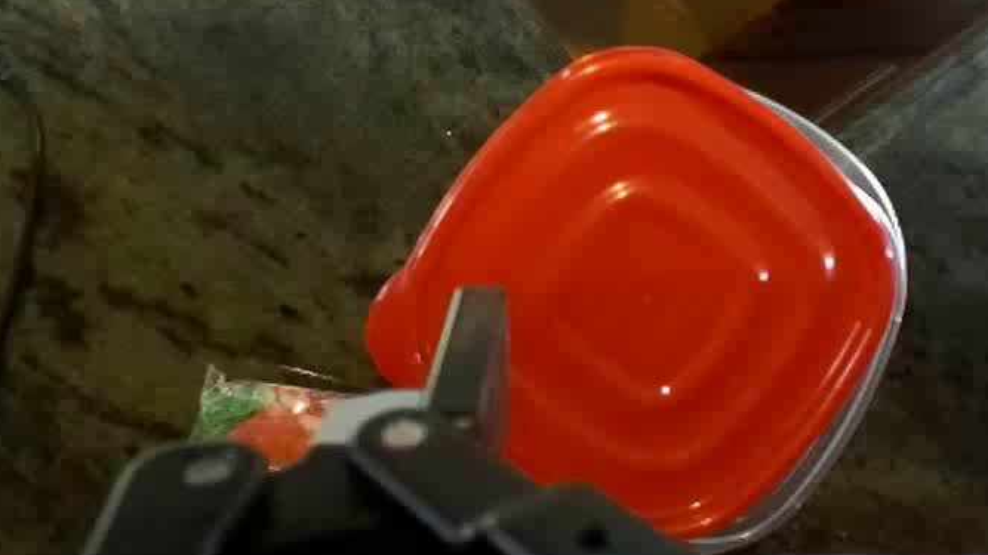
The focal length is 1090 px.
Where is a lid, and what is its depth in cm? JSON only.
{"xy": [655, 270], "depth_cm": 38.1}
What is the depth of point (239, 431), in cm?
44.9
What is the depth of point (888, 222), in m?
0.386
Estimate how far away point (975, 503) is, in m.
0.501
